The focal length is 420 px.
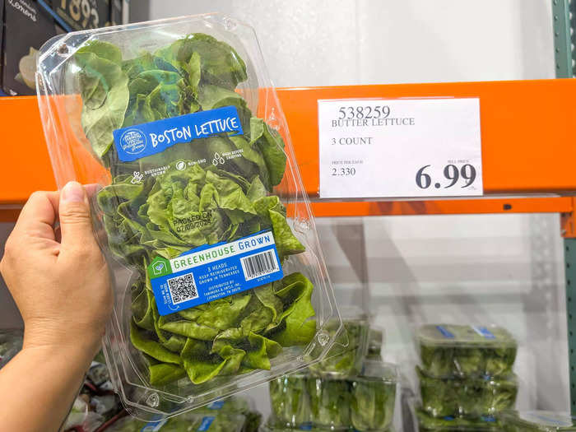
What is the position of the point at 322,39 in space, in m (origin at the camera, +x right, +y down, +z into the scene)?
(0.13, -0.65, 1.52)

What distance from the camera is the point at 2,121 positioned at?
69 cm

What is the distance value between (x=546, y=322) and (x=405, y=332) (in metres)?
0.51

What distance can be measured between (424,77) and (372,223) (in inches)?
21.9

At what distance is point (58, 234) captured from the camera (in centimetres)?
62

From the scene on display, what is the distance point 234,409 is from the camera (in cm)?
116

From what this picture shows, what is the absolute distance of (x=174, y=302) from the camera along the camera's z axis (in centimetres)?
49

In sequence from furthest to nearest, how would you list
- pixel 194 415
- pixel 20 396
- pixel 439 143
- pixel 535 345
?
pixel 535 345 > pixel 194 415 > pixel 439 143 > pixel 20 396

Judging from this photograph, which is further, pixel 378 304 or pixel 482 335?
pixel 378 304

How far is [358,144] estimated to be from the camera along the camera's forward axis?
0.66 meters

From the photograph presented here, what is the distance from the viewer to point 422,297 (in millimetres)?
1524

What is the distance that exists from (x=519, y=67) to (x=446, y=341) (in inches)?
39.9

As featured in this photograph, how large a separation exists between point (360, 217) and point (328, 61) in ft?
1.91

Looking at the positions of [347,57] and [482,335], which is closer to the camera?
[482,335]

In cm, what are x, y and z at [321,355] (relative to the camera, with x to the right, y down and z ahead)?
(5, 19, 57)

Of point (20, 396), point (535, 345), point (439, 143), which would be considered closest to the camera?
point (20, 396)

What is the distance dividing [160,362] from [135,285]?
0.10 m

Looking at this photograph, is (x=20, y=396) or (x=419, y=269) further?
(x=419, y=269)

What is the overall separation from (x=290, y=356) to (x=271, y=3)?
4.56 feet

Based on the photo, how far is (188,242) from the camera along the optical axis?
50cm

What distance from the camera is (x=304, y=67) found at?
60.1 inches

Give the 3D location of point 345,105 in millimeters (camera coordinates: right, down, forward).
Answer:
(92, -178, 671)

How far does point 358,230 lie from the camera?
4.99ft
